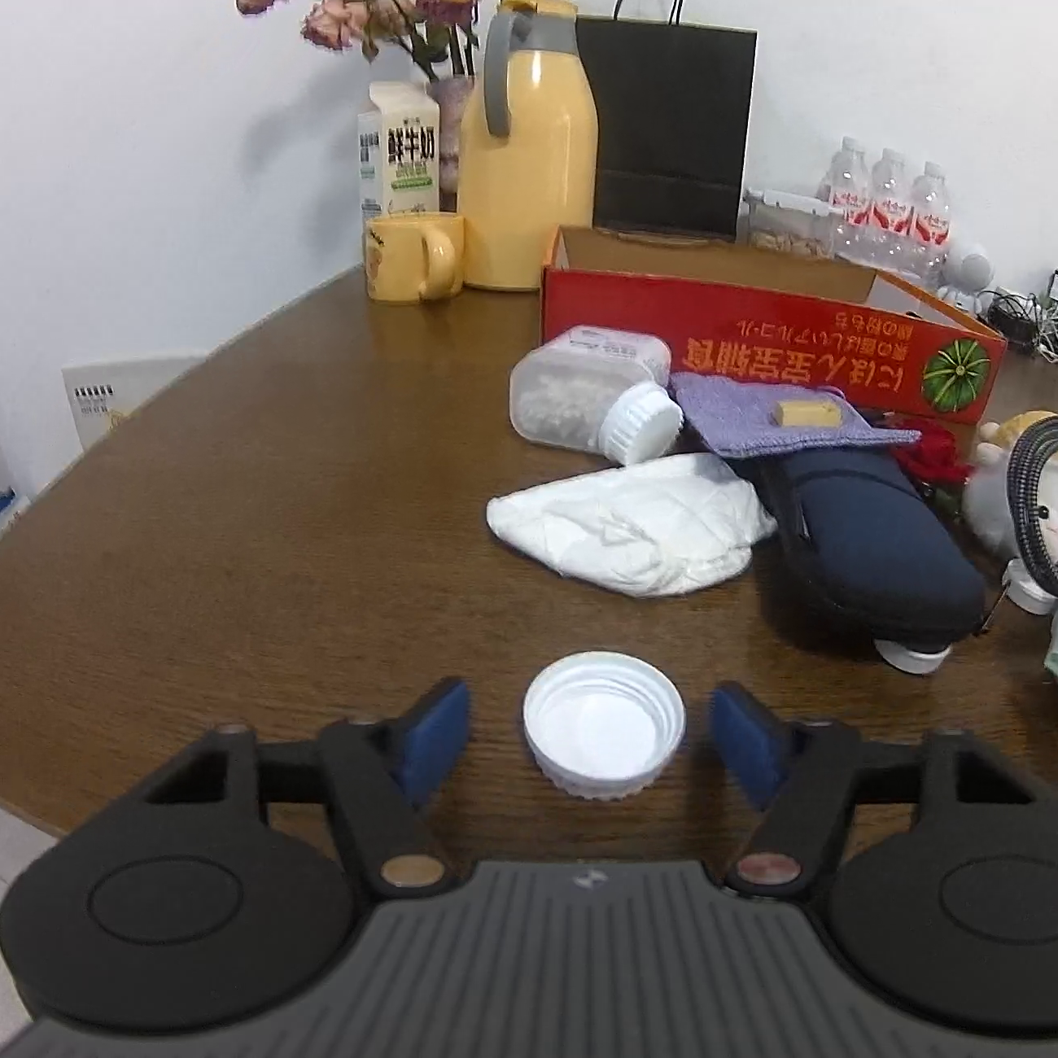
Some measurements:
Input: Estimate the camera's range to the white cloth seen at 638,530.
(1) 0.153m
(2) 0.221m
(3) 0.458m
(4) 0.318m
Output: 2
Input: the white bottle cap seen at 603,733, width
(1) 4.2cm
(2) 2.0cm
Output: 1
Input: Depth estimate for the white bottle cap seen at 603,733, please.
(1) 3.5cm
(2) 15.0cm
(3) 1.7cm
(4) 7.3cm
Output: 2
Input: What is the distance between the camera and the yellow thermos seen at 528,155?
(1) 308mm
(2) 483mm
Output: 2
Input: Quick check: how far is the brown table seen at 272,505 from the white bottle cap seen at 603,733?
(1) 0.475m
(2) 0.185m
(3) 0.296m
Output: 2
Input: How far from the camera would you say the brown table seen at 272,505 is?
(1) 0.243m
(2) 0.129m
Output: 1
